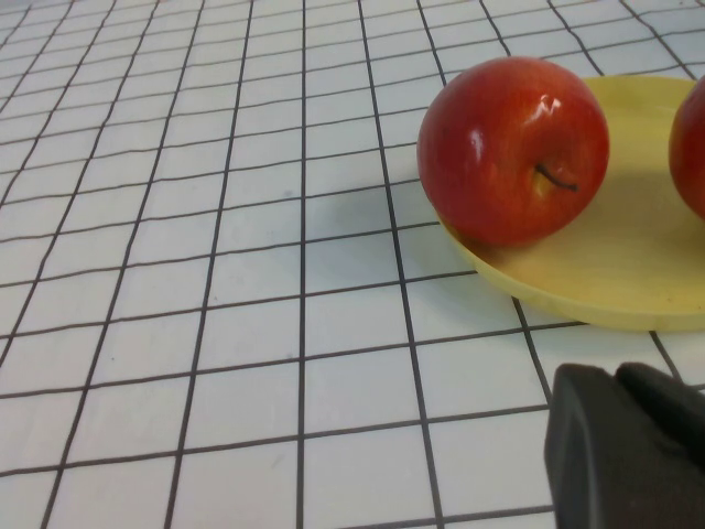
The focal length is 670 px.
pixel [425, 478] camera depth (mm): 240
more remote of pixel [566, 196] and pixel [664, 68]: pixel [664, 68]
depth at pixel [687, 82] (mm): 366
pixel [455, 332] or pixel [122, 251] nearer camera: pixel [455, 332]
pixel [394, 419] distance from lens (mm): 260
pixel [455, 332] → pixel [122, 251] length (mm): 190
